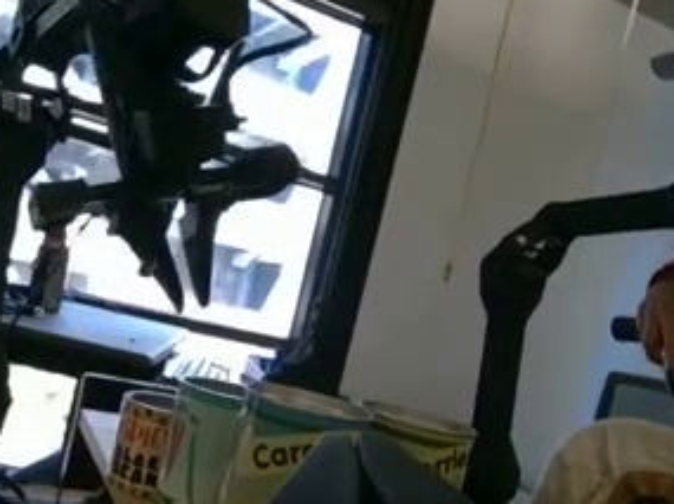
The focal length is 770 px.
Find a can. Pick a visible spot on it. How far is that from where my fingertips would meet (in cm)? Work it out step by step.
Where the fingertips would meet: at (345, 465), depth ≈ 11.0 cm
Can: at (438, 441), depth ≈ 40.4 cm
Ahead = object depth − fingertip depth = 40.4 − 11.0 = 29.4 cm
Right of the fingertips ≈ 7.7 cm
Down from the fingertips ≈ 3.9 cm
Total distance = √(ahead² + right² + down²) = √(29.4² + 7.7² + 3.9²) = 30.6 cm
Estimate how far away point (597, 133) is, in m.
2.89
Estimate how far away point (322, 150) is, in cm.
316.4
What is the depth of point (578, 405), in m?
2.97
